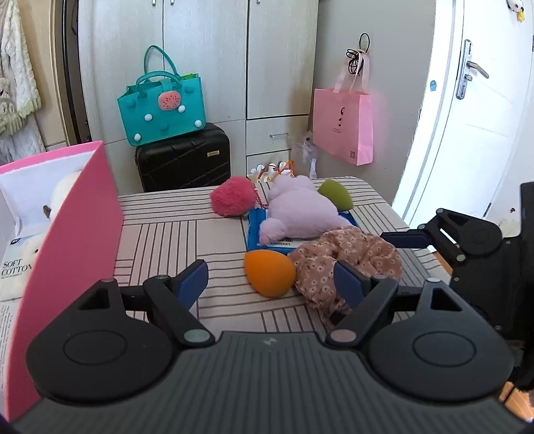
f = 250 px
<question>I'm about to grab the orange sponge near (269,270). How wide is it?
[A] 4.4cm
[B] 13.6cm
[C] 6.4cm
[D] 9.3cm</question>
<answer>A</answer>
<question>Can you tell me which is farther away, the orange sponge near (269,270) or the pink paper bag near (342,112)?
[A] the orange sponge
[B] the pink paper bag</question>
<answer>B</answer>
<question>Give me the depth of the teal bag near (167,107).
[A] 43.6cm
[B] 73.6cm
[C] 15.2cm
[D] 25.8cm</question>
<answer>B</answer>
